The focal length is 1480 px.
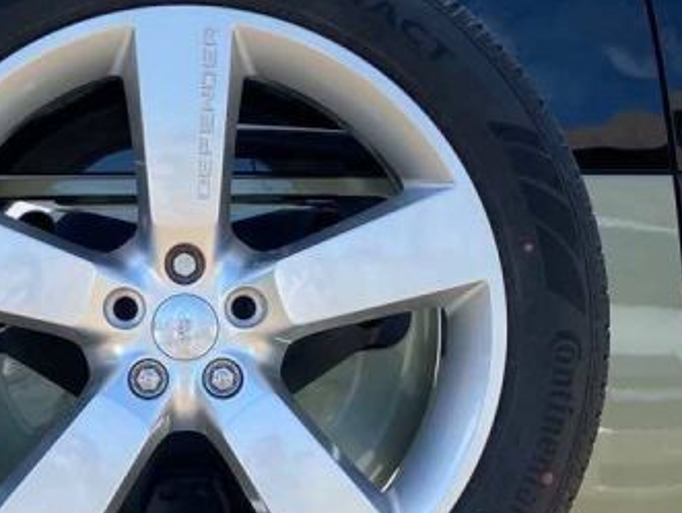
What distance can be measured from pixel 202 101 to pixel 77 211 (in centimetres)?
28

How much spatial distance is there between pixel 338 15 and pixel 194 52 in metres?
0.16

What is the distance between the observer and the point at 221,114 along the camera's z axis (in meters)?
1.64

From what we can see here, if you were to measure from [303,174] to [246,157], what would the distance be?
0.07 m

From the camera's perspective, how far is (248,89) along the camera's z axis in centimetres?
181

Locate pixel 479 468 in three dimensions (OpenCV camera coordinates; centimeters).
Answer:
(15, 23, 164)

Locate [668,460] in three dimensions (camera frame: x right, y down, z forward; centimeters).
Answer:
(42, 26, 192)

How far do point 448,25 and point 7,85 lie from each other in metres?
0.49

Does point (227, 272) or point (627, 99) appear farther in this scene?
point (627, 99)

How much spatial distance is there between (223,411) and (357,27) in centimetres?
45

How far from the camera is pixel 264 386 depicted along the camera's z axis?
1637mm

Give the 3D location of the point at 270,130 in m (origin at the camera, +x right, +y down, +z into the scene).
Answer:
(-0.09, -0.16, 1.84)

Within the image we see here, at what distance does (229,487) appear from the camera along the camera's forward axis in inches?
70.4

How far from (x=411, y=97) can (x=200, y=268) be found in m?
0.30

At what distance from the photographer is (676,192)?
1955 mm

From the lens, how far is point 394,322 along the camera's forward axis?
6.14 feet

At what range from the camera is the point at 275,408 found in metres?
1.63

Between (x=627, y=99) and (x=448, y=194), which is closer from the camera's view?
(x=448, y=194)

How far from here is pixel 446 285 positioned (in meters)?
1.65

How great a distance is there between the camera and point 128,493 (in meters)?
1.67
